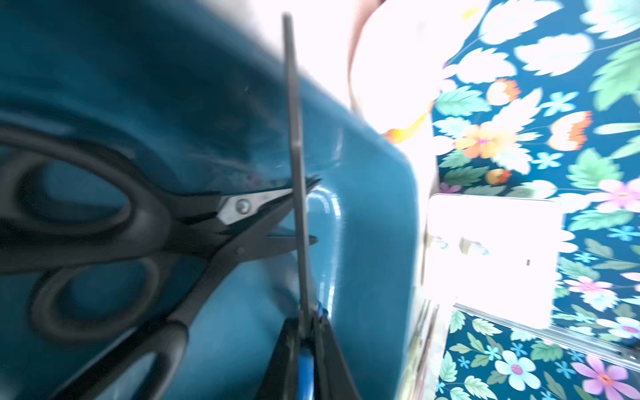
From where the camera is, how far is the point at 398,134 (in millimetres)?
184

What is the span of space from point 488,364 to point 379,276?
824mm

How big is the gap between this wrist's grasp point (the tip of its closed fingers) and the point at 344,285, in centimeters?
8.7

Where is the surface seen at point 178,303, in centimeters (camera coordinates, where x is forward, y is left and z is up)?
(9.4, 5.6, -4.0)

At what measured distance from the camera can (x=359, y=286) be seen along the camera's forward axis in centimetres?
16.9

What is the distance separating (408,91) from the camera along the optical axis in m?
0.155

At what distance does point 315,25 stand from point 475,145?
0.395 m

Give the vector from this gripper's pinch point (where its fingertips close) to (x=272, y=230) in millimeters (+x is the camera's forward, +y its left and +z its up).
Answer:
(33, 22, 34)

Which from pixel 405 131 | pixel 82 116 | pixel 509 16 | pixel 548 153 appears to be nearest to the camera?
pixel 82 116

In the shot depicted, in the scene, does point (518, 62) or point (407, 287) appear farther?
point (518, 62)

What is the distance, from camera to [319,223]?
164 mm

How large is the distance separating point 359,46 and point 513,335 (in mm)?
928

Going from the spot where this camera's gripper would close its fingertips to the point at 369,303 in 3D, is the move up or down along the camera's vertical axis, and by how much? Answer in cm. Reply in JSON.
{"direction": "down", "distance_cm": 2.0}

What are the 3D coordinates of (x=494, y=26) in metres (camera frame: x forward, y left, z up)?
(0.295, -0.245, 0.217)

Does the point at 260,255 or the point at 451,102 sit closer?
the point at 260,255

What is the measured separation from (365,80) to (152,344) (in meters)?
0.189

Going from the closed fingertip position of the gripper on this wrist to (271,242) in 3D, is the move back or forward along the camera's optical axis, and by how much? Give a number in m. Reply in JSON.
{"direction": "forward", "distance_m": 0.031}

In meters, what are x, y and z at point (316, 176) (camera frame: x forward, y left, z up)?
(0.146, -0.004, 0.015)

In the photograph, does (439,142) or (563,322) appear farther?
(563,322)

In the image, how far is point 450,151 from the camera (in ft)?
1.451

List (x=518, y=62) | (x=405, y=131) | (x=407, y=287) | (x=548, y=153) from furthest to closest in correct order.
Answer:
(x=548, y=153), (x=518, y=62), (x=405, y=131), (x=407, y=287)

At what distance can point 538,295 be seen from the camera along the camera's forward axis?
1.053 ft

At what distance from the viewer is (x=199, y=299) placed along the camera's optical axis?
3.88 inches

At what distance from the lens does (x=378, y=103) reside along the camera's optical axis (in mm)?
162

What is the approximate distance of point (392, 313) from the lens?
0.153 metres

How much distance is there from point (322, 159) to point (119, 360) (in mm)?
116

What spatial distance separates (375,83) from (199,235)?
0.486 feet
